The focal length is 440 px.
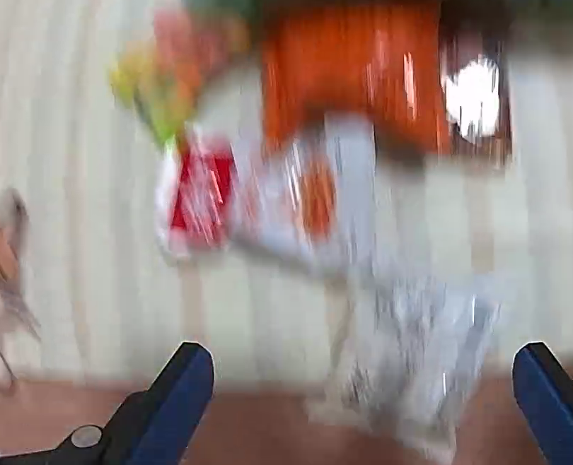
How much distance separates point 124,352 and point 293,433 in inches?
4.47

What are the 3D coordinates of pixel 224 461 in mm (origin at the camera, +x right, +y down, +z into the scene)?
(-42, 138, 237)

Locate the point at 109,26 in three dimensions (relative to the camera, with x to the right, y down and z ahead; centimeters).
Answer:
(-13.1, -14.2, 26.5)

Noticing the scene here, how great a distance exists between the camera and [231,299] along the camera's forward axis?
0.788 feet

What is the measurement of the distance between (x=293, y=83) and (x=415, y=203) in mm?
90

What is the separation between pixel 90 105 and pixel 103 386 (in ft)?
0.602

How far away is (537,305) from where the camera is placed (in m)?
0.206

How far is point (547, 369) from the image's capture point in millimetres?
91

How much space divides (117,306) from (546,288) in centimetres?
25.2

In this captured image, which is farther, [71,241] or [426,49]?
[71,241]

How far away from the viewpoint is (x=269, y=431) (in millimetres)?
232

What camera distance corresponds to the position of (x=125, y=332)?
0.252 m

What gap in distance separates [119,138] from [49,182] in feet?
0.212

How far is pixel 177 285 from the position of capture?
9.64 inches

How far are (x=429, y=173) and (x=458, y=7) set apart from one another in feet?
0.320

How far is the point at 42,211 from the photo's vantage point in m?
0.270

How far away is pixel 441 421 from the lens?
8.41 inches

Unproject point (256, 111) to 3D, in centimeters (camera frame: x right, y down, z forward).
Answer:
(-1.8, -6.7, 23.6)

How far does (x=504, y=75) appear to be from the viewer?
196 millimetres
